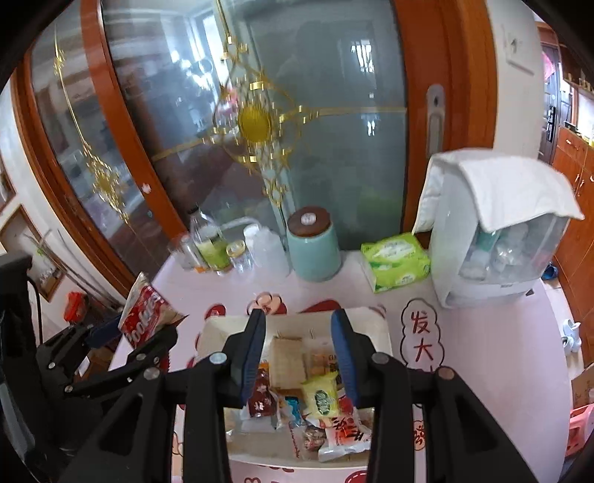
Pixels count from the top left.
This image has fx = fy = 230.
The width of the teal canister is 10.1 centimeters.
Going straight from the green tissue pack seen at (397, 260) to the teal canister seen at (314, 252) covers 16.7 centimeters.
The real-world length of the teal canister comes to approximately 16.6 centimeters.
The distance between the lens and the teal canister is 45.1 centimeters.
